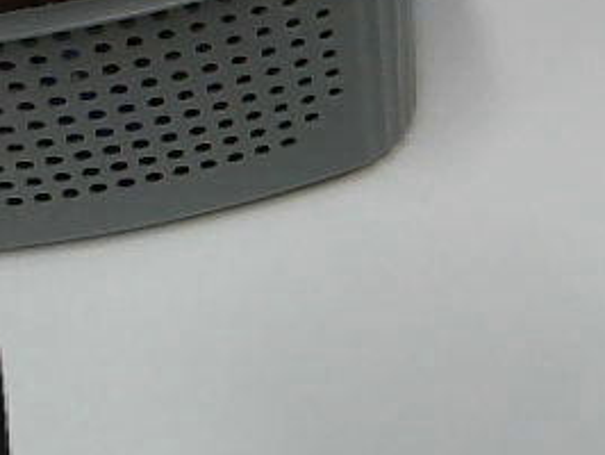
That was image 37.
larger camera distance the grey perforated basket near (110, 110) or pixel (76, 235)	Pixel (76, 235)
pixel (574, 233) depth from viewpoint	43 cm
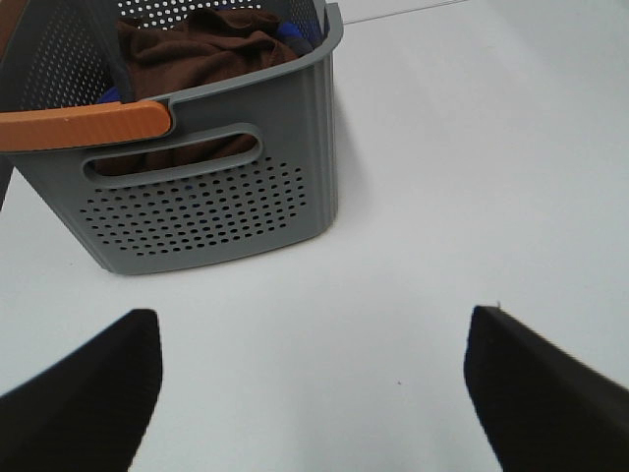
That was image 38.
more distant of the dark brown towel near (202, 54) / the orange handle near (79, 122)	The dark brown towel
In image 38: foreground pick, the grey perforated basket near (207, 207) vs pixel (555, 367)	Pixel (555, 367)
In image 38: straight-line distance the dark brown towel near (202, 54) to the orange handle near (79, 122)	19 cm
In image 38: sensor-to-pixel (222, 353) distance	40 cm
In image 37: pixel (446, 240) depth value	44 cm
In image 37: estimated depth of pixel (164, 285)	44 cm
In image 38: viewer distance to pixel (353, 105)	59 cm
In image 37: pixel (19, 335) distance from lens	44 cm
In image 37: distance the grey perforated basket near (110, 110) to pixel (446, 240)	14 cm
